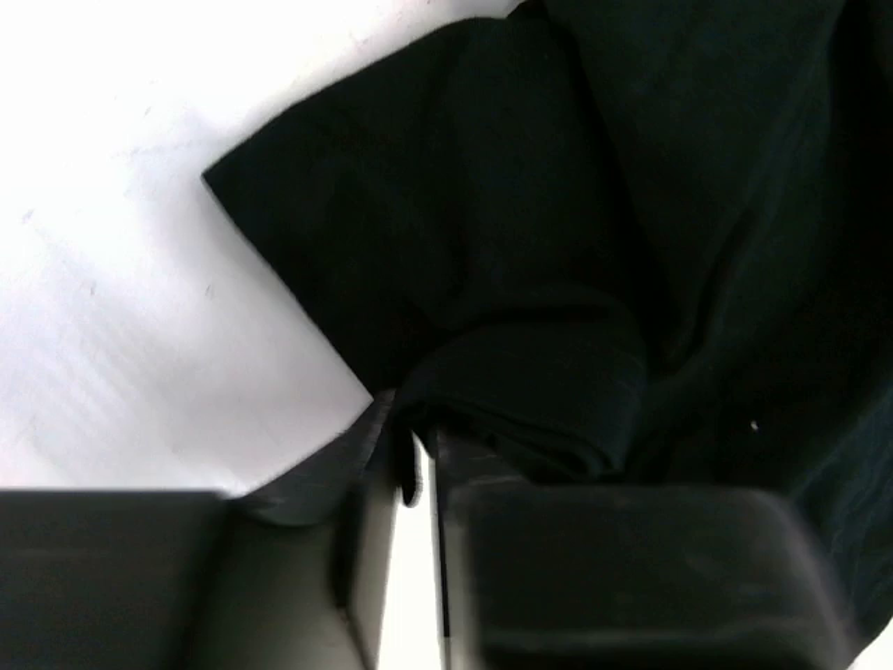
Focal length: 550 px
How much space is there between your fingertips and the plain black cloth t-shirt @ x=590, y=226? Give it in cm. Roughly is fine.

7

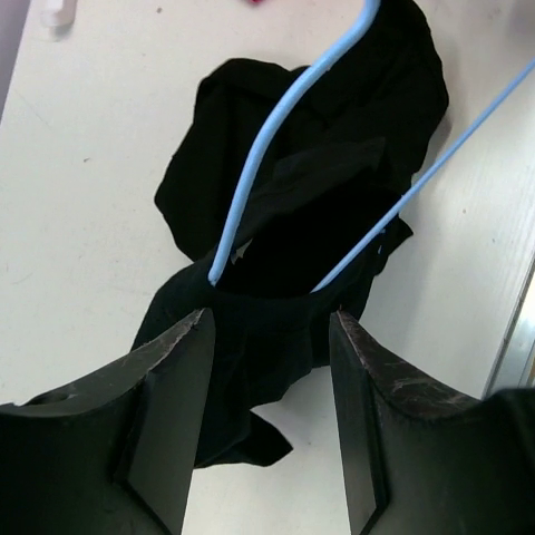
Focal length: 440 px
How much space is there between your fingertips and the black cloth @ x=365, y=95? Give it in cm. Roughly is fine.

35

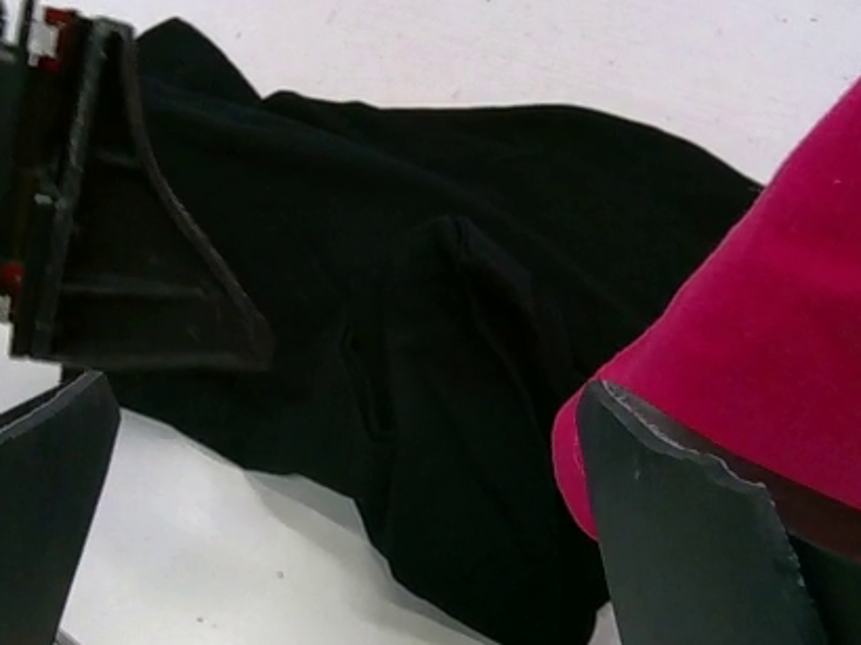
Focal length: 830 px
How much space is there between your fingertips and the plain black cloth t-shirt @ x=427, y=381? Give it in cm. Roughly is fine.

19

